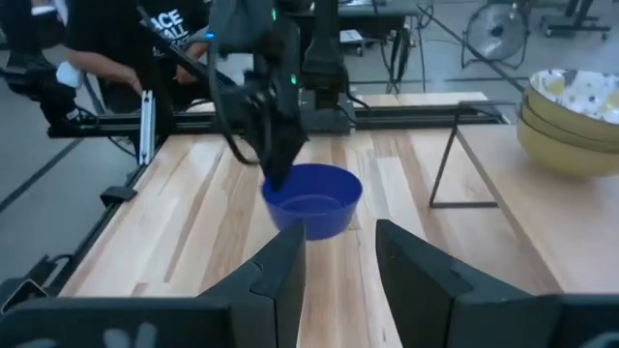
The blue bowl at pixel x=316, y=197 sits 314 mm from the gripper's fingertips.
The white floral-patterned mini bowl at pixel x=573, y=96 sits 352 mm from the gripper's fingertips.
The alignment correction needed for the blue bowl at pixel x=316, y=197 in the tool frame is 3 mm to the left and 120 mm down.
